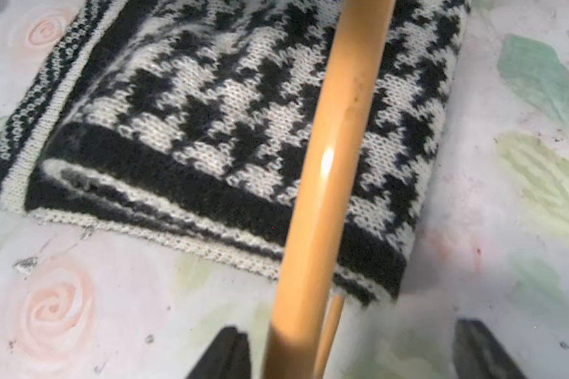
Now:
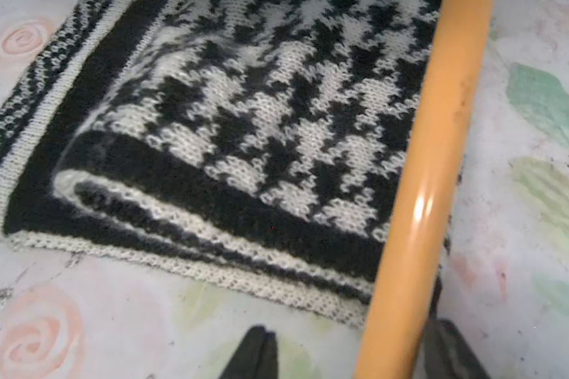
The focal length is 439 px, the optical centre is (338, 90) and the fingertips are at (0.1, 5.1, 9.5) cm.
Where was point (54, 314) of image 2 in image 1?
[70, 280]
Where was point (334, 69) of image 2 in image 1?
[307, 52]
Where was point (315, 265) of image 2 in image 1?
[275, 243]
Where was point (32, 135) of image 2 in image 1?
[48, 121]
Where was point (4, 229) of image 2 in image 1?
[26, 206]
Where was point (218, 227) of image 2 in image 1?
[184, 208]
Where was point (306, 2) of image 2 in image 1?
out of view
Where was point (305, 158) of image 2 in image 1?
[274, 141]
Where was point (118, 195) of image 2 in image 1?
[95, 180]
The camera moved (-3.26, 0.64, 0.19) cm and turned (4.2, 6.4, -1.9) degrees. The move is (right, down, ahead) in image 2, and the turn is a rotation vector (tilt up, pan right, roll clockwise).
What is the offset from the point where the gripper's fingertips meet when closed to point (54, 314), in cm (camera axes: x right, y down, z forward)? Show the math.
Match in image 1: (70, 280)
Lens distortion: small
Corrected for the turn = (70, 280) rotated by (-4.2, -6.4, 1.9) degrees = (-22, 326)
Shift in x = -22 - 54 = -76 px
Pixels from centre = -22 - 338 = -360 px
Depth = (focal length · move right - pixels from centre · move ahead) / shift = (439 · (-3.26) - (-360) · 0.19) / (-76) = (-1431.14 - (-68.4)) / (-76) = -1362.74 / (-76) = 17.9 cm
Right of the camera ≈ -11.7 cm
Down from the camera ≈ 8.5 cm
Offset = (right, down, depth) - fingertips = (-11.7, 8.5, 17.9) - (0.1, 5.1, 9.5) = (-11.8, 3.4, 8.4) cm
Would the fingertips close on that exact spot? no
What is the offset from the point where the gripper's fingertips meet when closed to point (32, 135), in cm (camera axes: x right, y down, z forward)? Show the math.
Match in image 1: (48, 121)
Lens distortion: small
Corrected for the turn = (48, 121) rotated by (-4.2, -6.4, 1.9) degrees = (-33, 146)
Shift in x = -33 - 32 = -65 px
Pixels from centre = -33 - 338 = -371 px
Depth = (focal length · move right - pixels from centre · move ahead) / shift = (439 · (-3.26) - (-371) · 0.19) / (-65) = (-1431.14 - (-70.49)) / (-65) = -1360.65 / (-65) = 20.9 cm
Right of the camera = (x - centre x) · depth / focal length = (32 - 338) · 20.9 / 439 = -14.6 cm
Down from the camera = (y - centre y) · depth / focal length = (135 - 90) · 20.9 / 439 = 2.1 cm
Offset = (right, down, depth) - fingertips = (-14.6, 2.1, 20.9) - (0.1, 5.1, 9.5) = (-14.7, -3.0, 11.4) cm
Would the fingertips close on that exact spot? no
